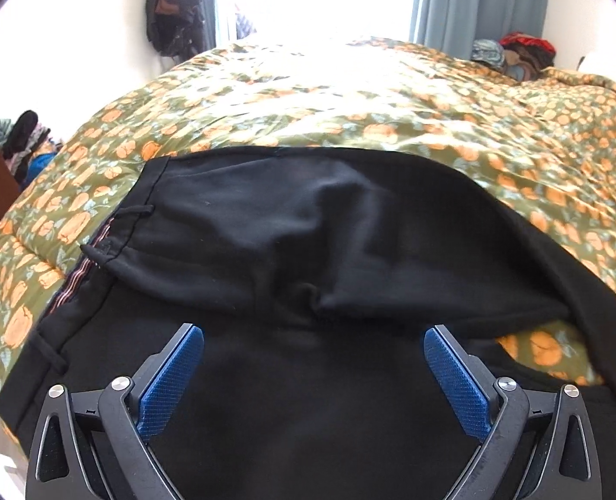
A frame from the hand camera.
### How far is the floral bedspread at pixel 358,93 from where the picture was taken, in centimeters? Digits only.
45.1

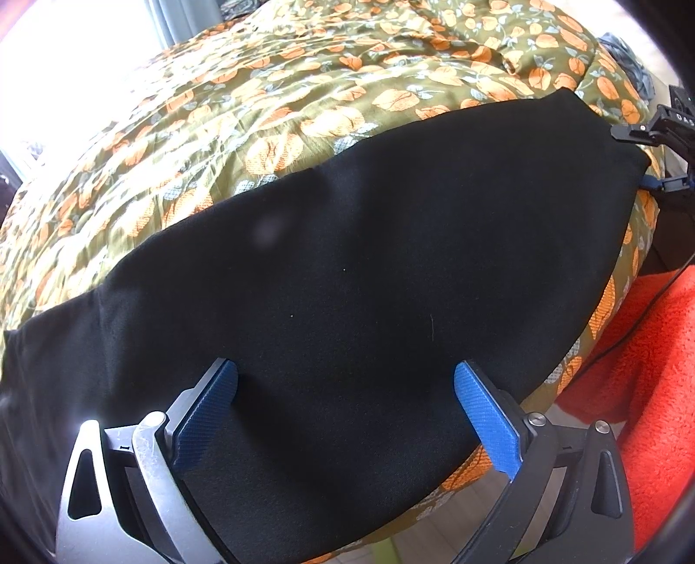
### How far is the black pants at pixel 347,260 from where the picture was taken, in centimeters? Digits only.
11.8

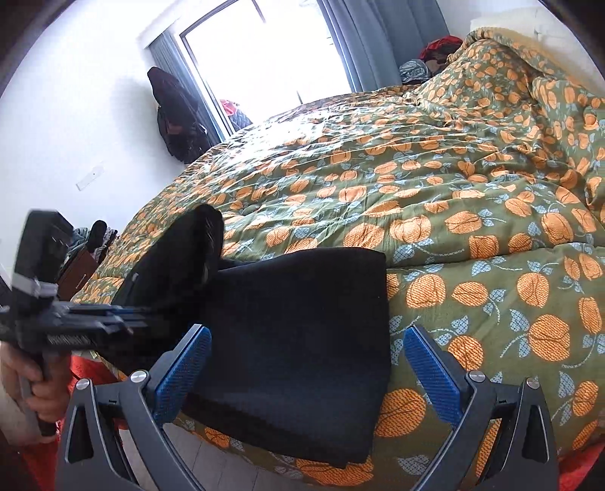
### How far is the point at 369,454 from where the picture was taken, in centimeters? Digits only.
10.5

